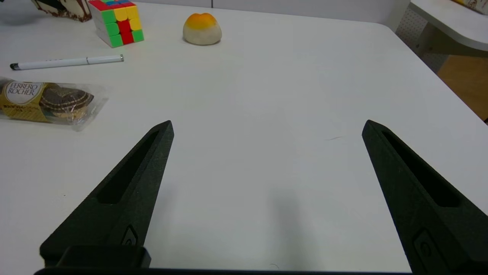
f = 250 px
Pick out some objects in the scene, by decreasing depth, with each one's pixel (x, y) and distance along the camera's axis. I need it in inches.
orange and beige bun: [203, 29]; 15.9 in
Rubik's cube: [117, 23]; 15.0 in
white pen: [85, 60]; 13.8 in
Ferrero Rocher chocolate pack: [73, 104]; 9.8 in

